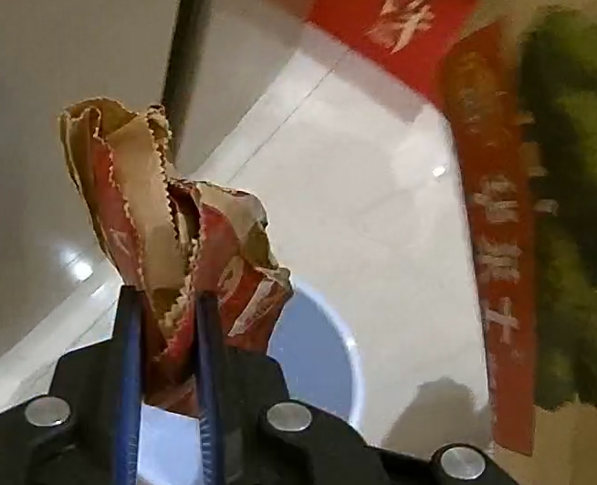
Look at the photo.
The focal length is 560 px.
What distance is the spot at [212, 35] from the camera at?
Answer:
~573 mm
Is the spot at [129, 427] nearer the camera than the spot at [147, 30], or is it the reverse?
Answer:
the spot at [129, 427]
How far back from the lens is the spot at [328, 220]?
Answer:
~944 mm
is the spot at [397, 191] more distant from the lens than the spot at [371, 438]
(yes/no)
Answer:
yes
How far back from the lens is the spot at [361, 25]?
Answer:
~1098 mm
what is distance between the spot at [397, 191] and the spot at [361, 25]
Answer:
~358 mm
